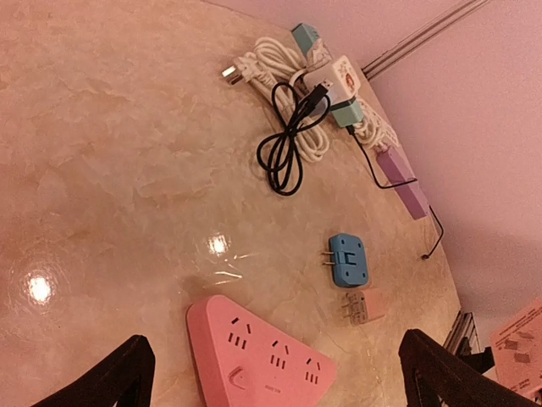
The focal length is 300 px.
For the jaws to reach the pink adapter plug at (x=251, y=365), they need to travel 1.6 centimeters to the left, 10.6 centimeters down and 6.4 centimeters forward.
